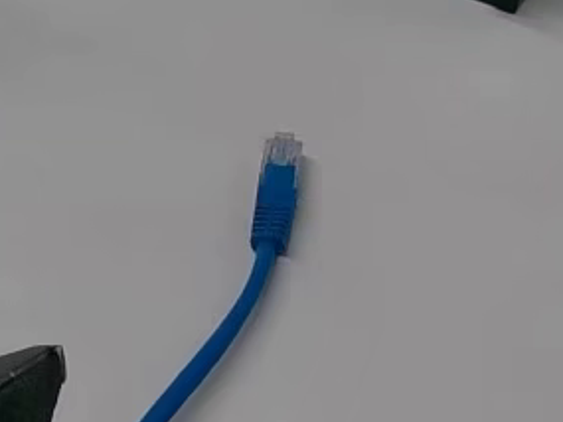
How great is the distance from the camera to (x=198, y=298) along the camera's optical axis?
0.665 ft

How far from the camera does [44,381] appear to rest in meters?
0.09

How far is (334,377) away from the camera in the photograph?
186 mm

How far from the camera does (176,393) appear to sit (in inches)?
6.81

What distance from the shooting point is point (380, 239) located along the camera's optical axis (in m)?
0.22

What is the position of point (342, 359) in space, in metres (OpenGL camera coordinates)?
(0.015, -0.037, -0.190)

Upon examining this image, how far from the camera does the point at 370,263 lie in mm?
212

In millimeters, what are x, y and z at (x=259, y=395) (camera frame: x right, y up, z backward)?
(-5, -44, -182)

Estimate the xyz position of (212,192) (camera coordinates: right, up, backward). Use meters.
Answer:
(-0.020, 0.005, -0.230)

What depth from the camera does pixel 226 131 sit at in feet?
0.82

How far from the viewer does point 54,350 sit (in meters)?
0.10

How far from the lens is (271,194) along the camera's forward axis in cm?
21.7
